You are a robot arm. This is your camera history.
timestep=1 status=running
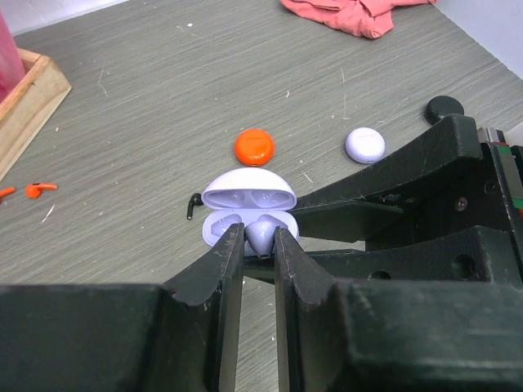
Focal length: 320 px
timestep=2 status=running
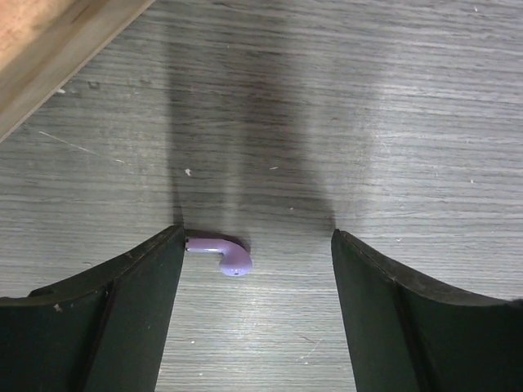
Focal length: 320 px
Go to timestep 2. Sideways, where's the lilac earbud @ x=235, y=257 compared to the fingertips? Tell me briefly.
About 1.1 cm left.
